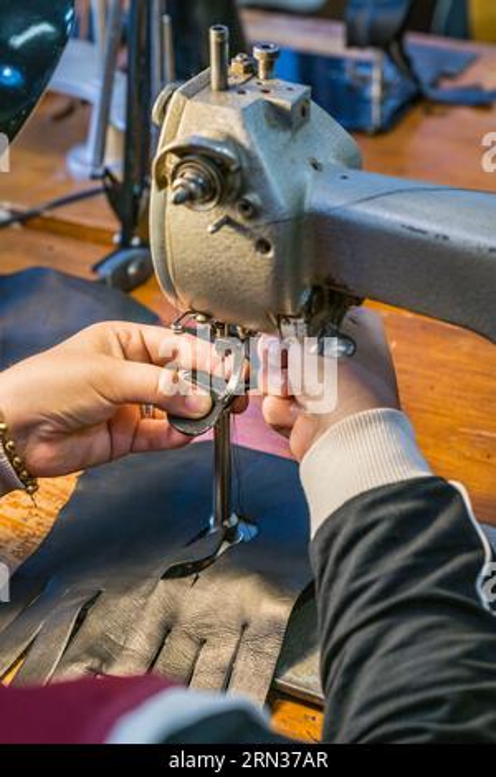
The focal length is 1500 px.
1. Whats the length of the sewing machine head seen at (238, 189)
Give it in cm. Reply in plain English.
About 18.5 cm, I think.
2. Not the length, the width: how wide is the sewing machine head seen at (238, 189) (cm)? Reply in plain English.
Roughly 12.9 cm.
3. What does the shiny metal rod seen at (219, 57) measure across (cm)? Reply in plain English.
I'd estimate 1.2 cm.
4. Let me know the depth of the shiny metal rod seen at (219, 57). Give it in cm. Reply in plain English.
95.5 cm.
